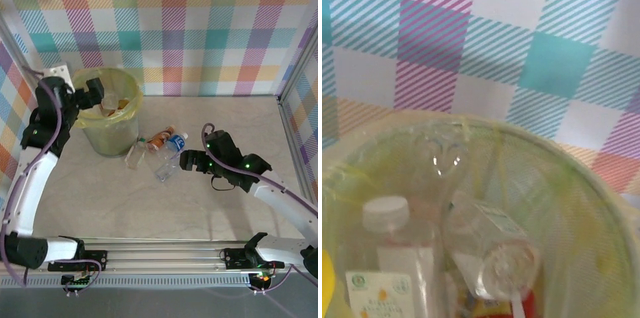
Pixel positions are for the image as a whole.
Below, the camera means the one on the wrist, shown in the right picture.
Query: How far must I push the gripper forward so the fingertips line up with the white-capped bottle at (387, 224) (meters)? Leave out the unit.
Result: 0.156
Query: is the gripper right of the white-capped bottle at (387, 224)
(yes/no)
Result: Yes.
